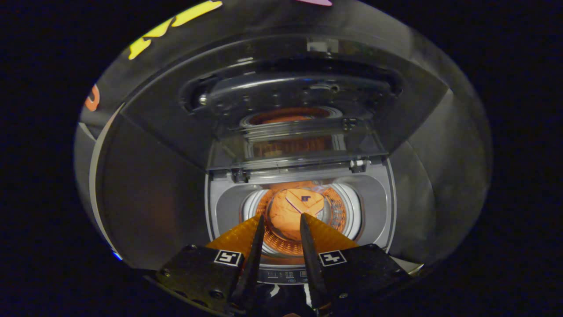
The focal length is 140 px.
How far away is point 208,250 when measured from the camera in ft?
0.237

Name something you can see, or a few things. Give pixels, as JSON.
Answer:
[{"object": "raised lid", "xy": [294, 145]}, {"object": "clothes", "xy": [294, 211]}]

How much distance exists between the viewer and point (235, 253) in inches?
2.98

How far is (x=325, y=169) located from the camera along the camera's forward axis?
184mm
